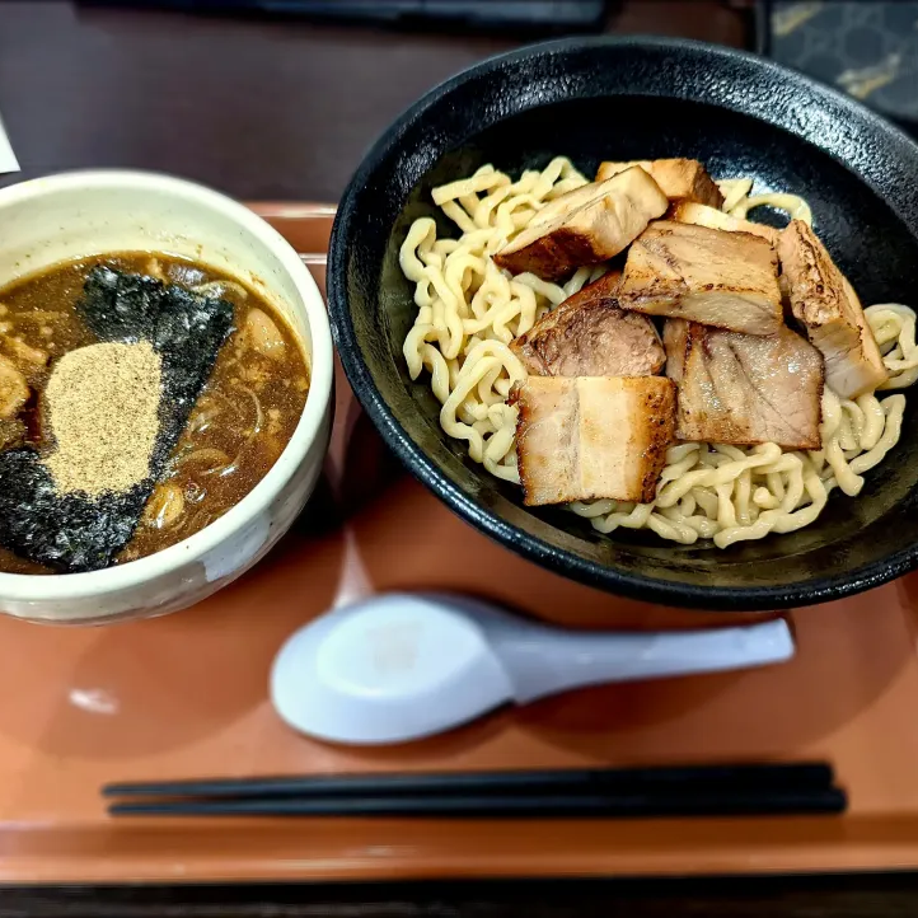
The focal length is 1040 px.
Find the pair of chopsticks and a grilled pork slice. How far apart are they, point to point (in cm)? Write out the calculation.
Pair of chopsticks: pixel (505, 792), depth ≈ 31.4 cm
Grilled pork slice: pixel (829, 313), depth ≈ 30.5 cm
Gap across the image ≈ 17.2 cm
Depth gap = 31.4 − 30.5 = 0.9 cm
Distance = √(gap across the image² + depth gap²) = √(17.2² + 0.9²) = 17.2 cm
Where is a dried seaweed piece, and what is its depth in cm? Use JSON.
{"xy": [106, 515], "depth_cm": 28.3}
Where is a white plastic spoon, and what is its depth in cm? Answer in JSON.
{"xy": [473, 665], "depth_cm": 32.2}
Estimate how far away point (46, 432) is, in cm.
29.1
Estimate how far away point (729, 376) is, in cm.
31.7
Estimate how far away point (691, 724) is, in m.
0.329
